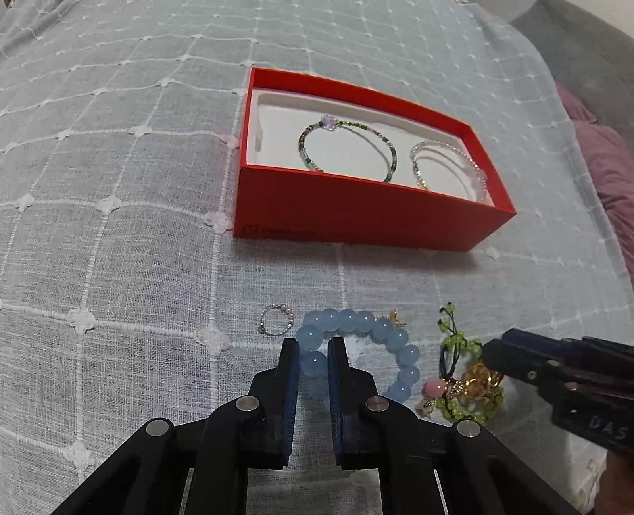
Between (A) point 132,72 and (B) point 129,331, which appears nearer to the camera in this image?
(B) point 129,331

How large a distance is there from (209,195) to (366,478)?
0.182 metres

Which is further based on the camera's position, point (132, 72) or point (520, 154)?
point (520, 154)

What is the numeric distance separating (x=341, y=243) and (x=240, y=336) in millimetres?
84

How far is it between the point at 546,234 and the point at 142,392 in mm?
412

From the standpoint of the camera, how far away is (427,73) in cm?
42.3

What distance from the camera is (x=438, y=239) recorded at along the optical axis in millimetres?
188

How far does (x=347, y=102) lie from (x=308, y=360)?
0.167 m

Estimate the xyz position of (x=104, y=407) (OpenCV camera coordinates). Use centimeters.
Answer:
(-10.0, 6.9, 9.4)

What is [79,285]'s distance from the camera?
11.5 centimetres

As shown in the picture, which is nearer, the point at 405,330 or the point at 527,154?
the point at 405,330

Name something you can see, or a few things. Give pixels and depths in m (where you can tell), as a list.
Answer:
- gold charm (478, 385): 0.149 m
- small silver bead ring (275, 325)
- grey checked cloth (119, 237): 0.134 m
- blue bead bracelet (357, 348)
- red box (357, 214): 0.154 m
- clear beaded bracelet (448, 166)

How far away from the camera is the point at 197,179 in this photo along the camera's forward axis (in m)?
0.168

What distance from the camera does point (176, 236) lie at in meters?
0.147

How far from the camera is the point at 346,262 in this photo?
17.4cm

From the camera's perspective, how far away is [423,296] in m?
0.179

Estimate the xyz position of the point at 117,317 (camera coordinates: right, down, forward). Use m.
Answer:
(-0.099, 0.029, 0.116)

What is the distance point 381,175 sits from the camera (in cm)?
16.6
